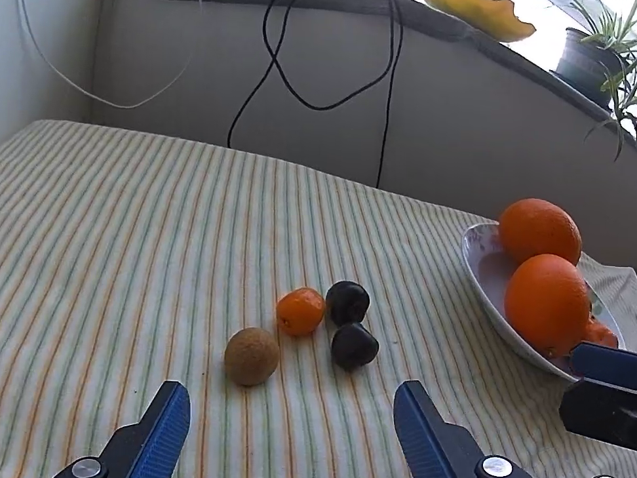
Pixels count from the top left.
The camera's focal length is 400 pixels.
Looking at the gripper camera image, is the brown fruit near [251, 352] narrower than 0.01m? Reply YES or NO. NO.
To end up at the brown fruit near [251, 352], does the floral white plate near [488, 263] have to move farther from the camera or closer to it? closer
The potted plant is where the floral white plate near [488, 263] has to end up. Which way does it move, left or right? right
